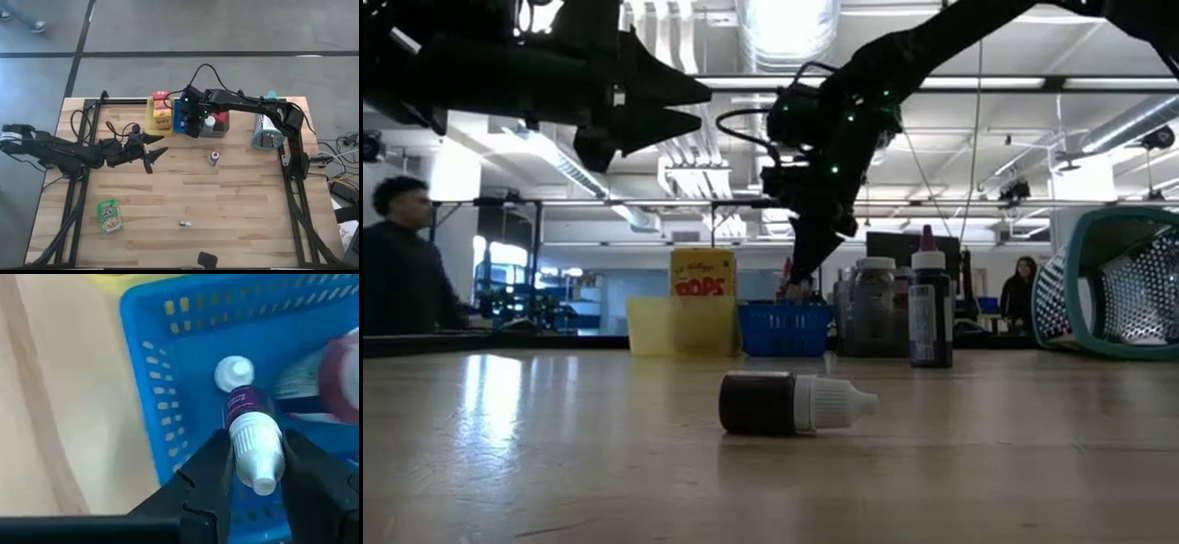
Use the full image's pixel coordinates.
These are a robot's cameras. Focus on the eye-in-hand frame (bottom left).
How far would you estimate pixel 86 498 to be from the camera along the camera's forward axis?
0.197 m

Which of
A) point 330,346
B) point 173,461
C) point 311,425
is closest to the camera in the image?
point 330,346

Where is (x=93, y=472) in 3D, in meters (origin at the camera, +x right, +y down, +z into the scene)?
(-0.046, 0.035, 0.197)

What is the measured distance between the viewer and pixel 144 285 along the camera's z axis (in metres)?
0.139

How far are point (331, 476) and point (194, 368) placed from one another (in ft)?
0.431

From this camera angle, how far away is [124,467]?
19.6 cm

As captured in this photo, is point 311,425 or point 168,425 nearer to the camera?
point 168,425

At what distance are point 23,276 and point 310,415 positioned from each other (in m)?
0.174

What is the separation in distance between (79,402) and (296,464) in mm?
145

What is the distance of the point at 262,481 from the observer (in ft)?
0.276

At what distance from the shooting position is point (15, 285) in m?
0.201

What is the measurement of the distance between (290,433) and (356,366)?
0.102 feet

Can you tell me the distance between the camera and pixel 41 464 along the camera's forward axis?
7.82 inches

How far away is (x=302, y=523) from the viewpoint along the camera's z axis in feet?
0.262

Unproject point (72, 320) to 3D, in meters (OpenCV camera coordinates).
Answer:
(-0.059, -0.050, 0.199)

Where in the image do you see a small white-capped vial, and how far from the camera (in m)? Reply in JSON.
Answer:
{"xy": [253, 436], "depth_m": 0.095}

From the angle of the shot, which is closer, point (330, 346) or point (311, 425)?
point (330, 346)

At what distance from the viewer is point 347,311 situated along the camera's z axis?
0.188 metres

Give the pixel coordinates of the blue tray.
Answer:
(171, 387)
